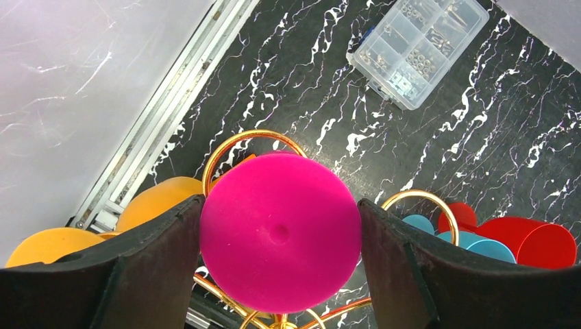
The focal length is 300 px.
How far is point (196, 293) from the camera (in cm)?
49.3
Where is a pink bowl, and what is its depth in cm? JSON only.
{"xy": [281, 221], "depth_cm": 13.6}
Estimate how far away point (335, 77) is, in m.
0.495
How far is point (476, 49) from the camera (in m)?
0.520
